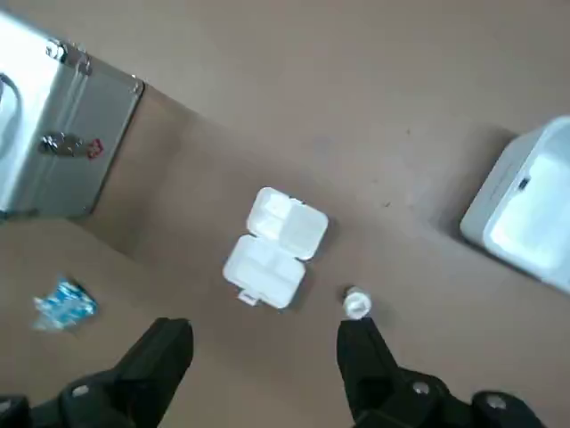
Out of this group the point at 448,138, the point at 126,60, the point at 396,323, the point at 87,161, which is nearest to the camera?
the point at 448,138

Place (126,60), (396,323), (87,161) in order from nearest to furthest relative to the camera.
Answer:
(396,323) < (87,161) < (126,60)

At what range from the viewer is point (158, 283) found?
1.878ft

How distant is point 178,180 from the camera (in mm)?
551

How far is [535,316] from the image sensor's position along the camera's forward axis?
0.447 m

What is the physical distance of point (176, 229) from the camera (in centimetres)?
55.8

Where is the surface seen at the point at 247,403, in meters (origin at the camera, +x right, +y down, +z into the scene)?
(-0.065, 0.298, 0.550)

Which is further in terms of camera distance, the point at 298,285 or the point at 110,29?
the point at 110,29

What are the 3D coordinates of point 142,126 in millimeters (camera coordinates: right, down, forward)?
(-238, -149, 559)

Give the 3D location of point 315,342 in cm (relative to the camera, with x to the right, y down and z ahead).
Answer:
(4.2, 18.8, 51.7)

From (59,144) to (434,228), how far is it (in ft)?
1.696

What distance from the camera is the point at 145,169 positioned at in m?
0.563

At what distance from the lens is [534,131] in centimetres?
36.1

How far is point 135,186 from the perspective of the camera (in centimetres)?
57.0

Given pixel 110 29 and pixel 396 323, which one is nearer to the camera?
pixel 396 323

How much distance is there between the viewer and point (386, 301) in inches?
19.28

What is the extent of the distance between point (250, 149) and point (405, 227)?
0.253 meters

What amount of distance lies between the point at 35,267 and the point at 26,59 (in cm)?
38.8

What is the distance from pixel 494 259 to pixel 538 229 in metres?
0.063

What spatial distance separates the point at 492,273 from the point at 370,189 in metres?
0.195

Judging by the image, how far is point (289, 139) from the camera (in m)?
0.506

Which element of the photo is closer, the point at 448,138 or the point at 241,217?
the point at 448,138

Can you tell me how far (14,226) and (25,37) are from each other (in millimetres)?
375
